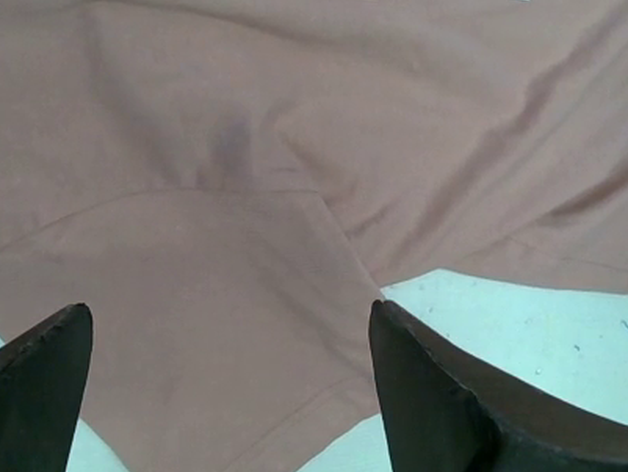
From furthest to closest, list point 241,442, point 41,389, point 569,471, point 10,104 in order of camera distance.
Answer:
point 241,442
point 10,104
point 41,389
point 569,471

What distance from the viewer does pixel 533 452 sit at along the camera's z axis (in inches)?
2.61

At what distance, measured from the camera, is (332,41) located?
274mm

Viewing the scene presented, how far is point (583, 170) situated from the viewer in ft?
1.17

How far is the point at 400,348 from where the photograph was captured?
0.400 ft

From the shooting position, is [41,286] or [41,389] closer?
[41,389]

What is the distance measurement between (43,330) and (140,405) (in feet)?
0.58

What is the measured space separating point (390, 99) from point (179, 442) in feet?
0.64

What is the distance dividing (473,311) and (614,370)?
5.05 inches

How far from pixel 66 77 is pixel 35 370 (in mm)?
160

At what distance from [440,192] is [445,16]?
3.41 inches

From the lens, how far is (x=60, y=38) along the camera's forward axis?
0.746 feet

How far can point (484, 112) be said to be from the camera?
0.32 m

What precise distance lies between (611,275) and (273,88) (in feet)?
0.82

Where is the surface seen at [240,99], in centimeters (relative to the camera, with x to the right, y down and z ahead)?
(-3.2, -6.0, 26.3)

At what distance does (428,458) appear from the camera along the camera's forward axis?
104 millimetres

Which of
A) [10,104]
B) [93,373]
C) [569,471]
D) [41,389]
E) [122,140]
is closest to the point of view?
[569,471]

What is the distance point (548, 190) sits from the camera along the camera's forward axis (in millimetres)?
348

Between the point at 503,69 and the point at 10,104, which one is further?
the point at 503,69

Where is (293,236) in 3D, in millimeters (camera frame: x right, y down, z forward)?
(-10, 0, 281)

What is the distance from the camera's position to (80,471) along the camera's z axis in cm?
27.9

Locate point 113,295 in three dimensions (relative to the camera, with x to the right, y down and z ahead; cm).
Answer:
(-8.8, 2.6, 26.3)
